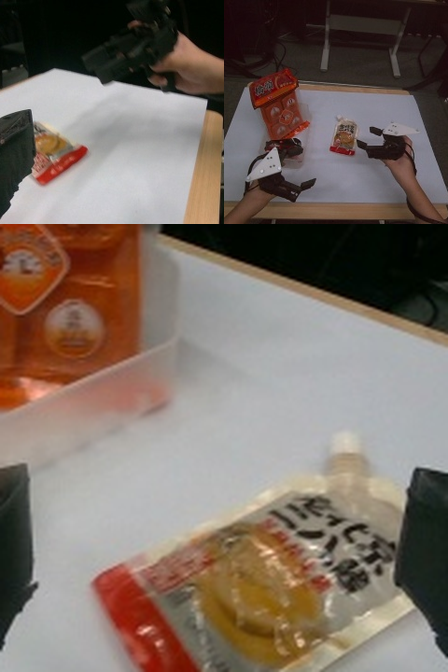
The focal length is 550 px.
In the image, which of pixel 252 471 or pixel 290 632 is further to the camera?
pixel 252 471

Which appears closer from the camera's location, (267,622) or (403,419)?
(267,622)

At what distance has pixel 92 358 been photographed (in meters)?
0.349

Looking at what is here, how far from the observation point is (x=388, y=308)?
176.6 cm

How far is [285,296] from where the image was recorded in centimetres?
49.0

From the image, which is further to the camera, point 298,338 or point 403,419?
point 298,338

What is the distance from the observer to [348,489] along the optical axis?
289 mm

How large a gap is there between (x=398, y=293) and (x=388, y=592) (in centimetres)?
170.0

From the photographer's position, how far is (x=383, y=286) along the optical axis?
1.667 m

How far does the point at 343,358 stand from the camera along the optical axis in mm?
413

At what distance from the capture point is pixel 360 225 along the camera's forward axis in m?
1.509

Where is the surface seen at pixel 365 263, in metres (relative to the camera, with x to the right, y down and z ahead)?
(0.382, -0.505, 1.580)

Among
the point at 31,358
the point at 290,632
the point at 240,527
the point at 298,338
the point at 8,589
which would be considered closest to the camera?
the point at 8,589

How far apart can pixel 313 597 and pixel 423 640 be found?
0.050m

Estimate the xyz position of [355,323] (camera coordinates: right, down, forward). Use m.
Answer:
(0.102, -0.098, 0.454)

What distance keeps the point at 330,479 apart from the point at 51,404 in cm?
15.5

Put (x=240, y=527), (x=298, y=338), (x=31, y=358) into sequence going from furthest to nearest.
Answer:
(x=298, y=338)
(x=31, y=358)
(x=240, y=527)

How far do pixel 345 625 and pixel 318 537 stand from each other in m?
0.043

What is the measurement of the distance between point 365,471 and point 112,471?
14.1cm

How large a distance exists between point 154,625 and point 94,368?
187 mm

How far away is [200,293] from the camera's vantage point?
0.497m

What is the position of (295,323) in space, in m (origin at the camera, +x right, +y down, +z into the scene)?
(0.055, -0.099, 0.454)

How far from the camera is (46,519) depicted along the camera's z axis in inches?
11.29
